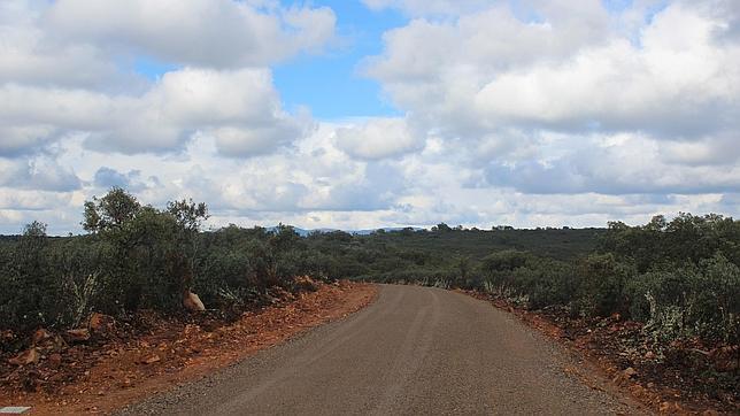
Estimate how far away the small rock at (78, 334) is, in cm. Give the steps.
Edge pixels: (66, 336), (90, 333)
True size ≈ 41.5 cm
Size in the image = √((90 - 66)² + (336 - 333)²) = 24 px
Focal length ≈ 630 px
Distance = focal length · true size / size in the image = 630 · 41.5 / 24 = 1089.4 cm
